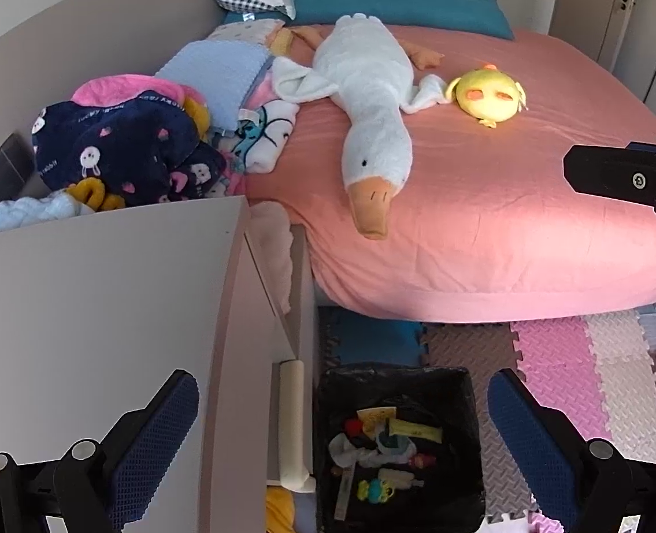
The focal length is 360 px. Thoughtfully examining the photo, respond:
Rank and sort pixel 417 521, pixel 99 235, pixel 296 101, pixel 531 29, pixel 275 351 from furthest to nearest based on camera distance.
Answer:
pixel 531 29, pixel 296 101, pixel 417 521, pixel 275 351, pixel 99 235

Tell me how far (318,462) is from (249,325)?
48.0 cm

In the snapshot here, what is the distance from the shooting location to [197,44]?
829mm

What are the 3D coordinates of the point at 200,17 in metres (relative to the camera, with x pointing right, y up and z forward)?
(-0.532, 1.022, 1.134)

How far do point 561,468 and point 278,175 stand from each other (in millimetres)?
702

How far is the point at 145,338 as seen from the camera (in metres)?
0.212

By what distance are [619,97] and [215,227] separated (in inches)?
65.87

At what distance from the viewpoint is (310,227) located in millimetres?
701

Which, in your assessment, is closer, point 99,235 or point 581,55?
point 99,235

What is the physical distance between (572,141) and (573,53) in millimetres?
1097

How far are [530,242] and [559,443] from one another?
0.765 meters

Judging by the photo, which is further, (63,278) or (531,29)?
(531,29)

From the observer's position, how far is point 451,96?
0.887 metres

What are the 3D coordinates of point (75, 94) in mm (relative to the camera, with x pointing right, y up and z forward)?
(-428, 295, 438)

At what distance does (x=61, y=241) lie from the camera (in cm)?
27.5

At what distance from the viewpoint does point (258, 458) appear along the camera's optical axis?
0.278 m

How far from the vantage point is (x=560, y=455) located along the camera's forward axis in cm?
5.9

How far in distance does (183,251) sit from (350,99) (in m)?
0.659

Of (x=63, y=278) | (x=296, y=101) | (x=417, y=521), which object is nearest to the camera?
(x=63, y=278)

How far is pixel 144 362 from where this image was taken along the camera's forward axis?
0.660ft

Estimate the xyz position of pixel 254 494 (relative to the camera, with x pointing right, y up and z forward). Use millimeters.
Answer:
(-64, -189, 249)

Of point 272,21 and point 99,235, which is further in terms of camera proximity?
point 272,21

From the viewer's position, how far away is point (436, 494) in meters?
0.682
